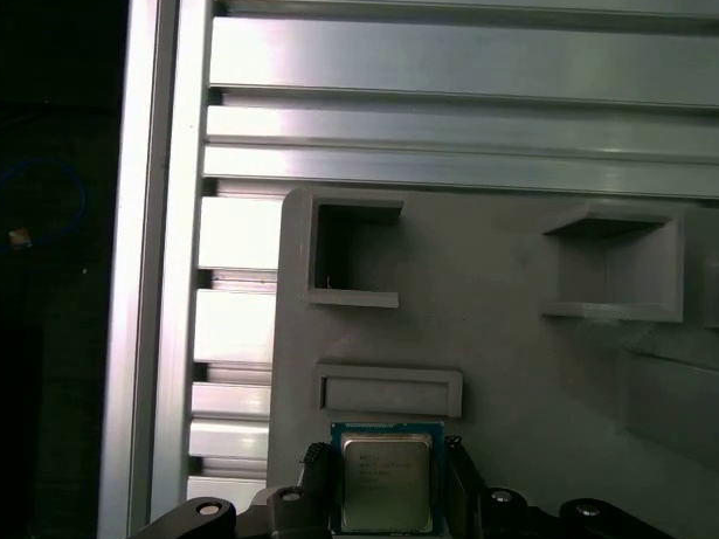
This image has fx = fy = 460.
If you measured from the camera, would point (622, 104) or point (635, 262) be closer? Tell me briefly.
Point (635, 262), it seems.

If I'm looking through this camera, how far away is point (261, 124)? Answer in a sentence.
It's 0.203 meters away.

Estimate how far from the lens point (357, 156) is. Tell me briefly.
0.201 meters from the camera.

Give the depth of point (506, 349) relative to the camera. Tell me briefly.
Estimated at 0.189 meters.

